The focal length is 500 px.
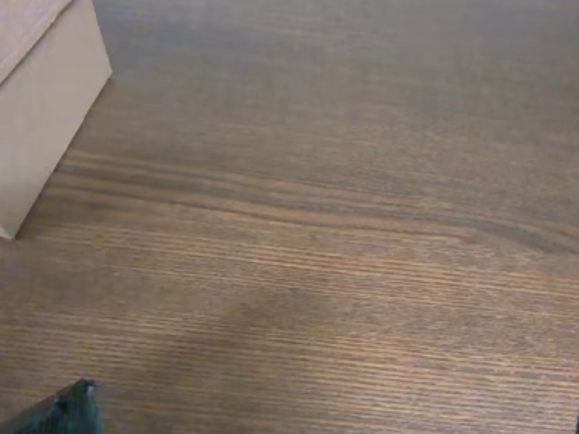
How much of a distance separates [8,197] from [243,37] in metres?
0.20

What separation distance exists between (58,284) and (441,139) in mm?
229

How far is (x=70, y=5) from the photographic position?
0.27 meters

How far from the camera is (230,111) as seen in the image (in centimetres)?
31.5

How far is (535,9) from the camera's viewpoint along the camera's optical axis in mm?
422

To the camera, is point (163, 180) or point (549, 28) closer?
point (163, 180)

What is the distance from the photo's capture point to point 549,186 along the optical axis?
28.6cm

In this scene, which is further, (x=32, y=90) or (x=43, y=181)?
(x=43, y=181)

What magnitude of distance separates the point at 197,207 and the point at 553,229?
0.650ft

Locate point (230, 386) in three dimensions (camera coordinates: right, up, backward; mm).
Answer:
(-24, -70, -208)

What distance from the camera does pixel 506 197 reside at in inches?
11.01

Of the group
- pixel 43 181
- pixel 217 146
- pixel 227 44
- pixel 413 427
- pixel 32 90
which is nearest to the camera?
pixel 413 427

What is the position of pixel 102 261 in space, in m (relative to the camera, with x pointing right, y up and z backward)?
(-0.087, -0.021, -0.244)

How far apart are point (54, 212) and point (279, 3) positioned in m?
0.24

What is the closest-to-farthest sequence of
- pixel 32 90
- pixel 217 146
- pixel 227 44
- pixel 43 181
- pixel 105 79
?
1. pixel 32 90
2. pixel 43 181
3. pixel 217 146
4. pixel 105 79
5. pixel 227 44

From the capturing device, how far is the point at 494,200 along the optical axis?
0.28 metres

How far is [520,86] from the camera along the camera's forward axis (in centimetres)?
34.9

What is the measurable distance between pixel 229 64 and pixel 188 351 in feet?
0.68

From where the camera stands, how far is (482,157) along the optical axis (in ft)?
0.98

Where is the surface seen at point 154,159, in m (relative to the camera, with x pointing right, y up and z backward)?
(-0.074, 0.032, -0.288)

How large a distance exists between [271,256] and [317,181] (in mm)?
57

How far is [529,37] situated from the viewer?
0.39 m

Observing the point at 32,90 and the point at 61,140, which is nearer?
the point at 32,90
